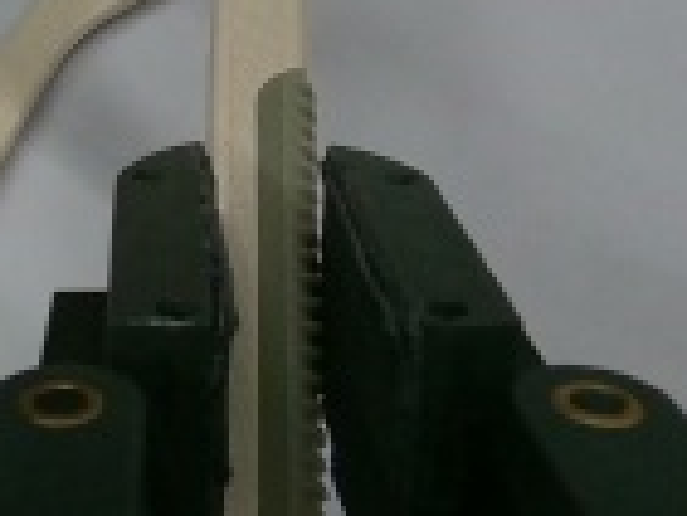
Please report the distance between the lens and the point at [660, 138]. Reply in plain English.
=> The distance from the camera to the point at [660, 138] is 17.4 centimetres.
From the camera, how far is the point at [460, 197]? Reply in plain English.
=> The distance from the camera to the point at [460, 197] is 16.6 centimetres.
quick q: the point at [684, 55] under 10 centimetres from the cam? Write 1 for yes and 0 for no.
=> 0
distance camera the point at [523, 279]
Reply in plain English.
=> The distance from the camera to the point at [523, 279] is 16.2 centimetres.
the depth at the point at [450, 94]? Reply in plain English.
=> The point at [450, 94] has a depth from the camera of 17.2 centimetres.
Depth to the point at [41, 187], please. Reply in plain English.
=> The point at [41, 187] sits 15.8 centimetres from the camera.
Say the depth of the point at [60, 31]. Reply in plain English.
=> Seen from the camera, the point at [60, 31] lies at a depth of 16.5 centimetres.
